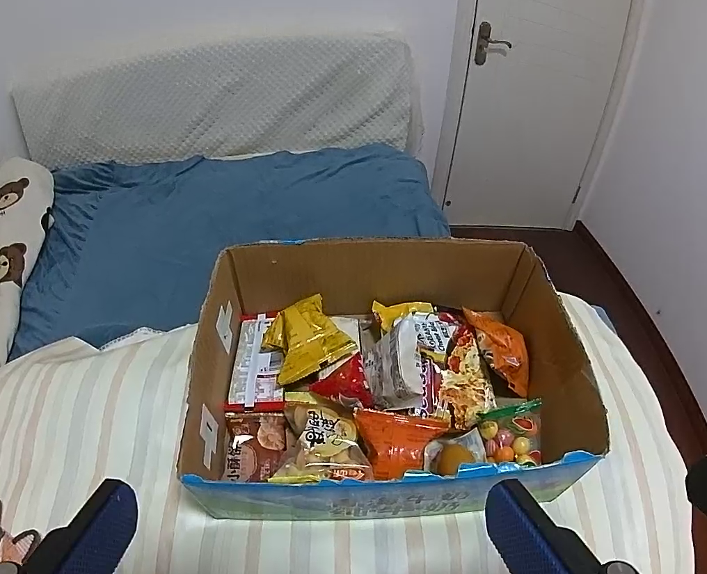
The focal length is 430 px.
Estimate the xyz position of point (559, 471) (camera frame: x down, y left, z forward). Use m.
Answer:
(0.132, -0.161, 0.277)

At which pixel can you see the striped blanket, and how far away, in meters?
(83, 428), 0.358 meters

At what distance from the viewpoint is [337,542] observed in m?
0.318

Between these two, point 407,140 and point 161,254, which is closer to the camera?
point 161,254

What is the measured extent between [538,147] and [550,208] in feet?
1.309

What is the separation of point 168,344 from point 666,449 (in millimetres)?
600

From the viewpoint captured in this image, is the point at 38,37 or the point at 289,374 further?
the point at 38,37

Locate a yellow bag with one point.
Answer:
(306, 338)

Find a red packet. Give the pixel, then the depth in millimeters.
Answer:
(342, 383), 371 millimeters

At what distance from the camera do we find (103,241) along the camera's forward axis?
113.8 cm

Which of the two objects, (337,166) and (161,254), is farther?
(337,166)

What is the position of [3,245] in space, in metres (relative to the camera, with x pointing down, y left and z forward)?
(-0.172, 1.015, 0.947)

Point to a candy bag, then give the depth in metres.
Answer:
(511,434), 0.355 metres

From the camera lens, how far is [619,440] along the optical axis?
0.381 m

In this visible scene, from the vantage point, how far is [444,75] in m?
1.545

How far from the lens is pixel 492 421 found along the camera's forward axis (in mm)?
367

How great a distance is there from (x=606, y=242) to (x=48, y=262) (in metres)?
2.418

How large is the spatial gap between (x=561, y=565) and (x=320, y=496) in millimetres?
239

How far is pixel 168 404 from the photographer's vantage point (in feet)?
1.291

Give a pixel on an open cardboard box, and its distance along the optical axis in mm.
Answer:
[577,365], 347 mm

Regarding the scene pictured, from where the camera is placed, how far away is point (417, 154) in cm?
174.5

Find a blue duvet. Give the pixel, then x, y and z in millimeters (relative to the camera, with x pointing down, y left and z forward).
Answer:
[236, 218], at (-211, 339, 1226)

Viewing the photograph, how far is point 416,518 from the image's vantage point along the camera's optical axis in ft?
1.099
